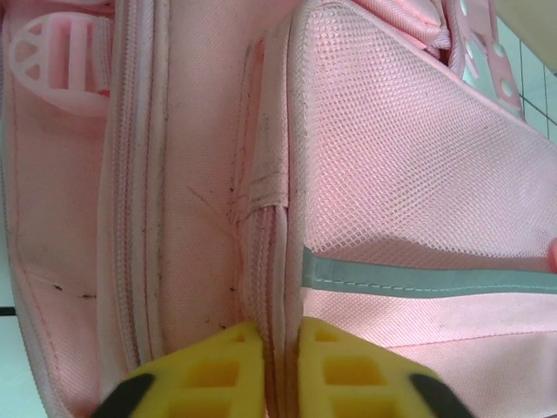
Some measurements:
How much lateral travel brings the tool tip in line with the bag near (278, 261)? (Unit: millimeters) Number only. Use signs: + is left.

1

